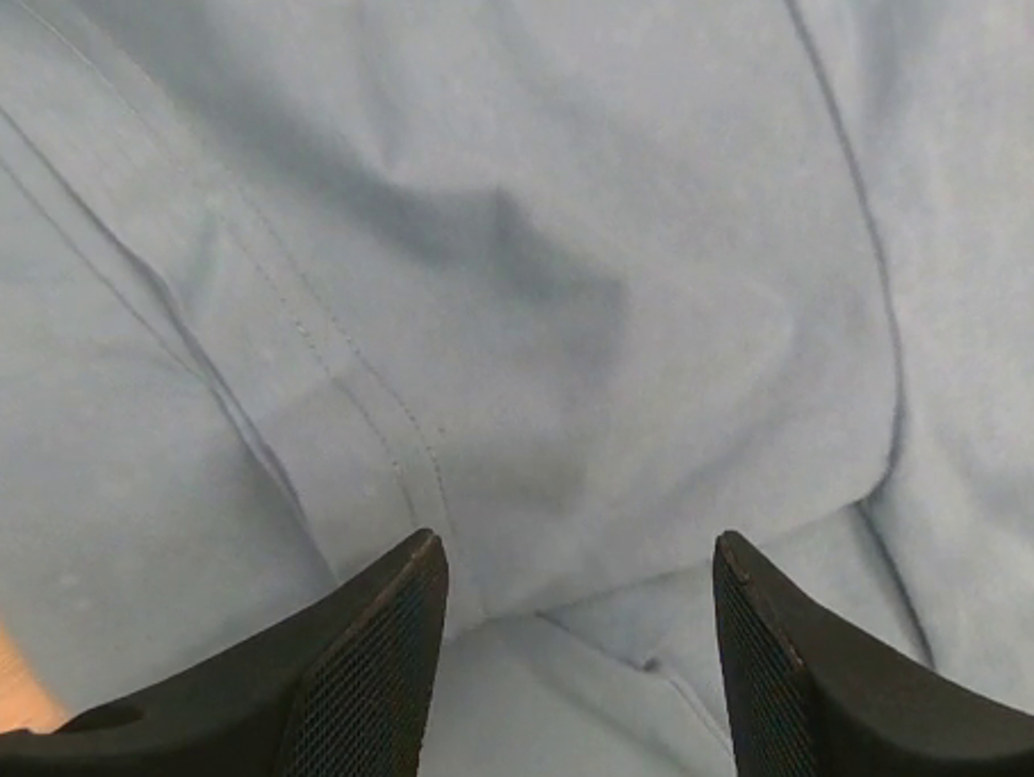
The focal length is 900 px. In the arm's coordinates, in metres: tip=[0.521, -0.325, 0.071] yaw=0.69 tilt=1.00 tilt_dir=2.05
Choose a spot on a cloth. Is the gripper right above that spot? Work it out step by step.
Cloth: pixel (577, 226)
Going straight down, the gripper lands at: (512, 542)
Gap right in the picture ≈ 0.014 m
Gap up in the picture ≈ 0.072 m
Picture right, in the arm's axes = (cos(yaw), sin(yaw)) = (cos(0.69), sin(0.69)) = (0.771, 0.637)
Picture up, in the arm's axes = (-sin(yaw), cos(yaw)) = (-0.637, 0.771)
Move = gap right × picture right + gap up × picture up = 0.014 × (0.771, 0.637) + 0.072 × (-0.637, 0.771) = (-0.035, 0.064) m
New position = tip + move = (0.521, -0.325) + (-0.035, 0.064) = (0.486, -0.261) m
Length of the move = √((-0.035)² + 0.064²) = 0.073 m
Lined up (within 0.02 m)? 0.073 ≥ 0.02, so no
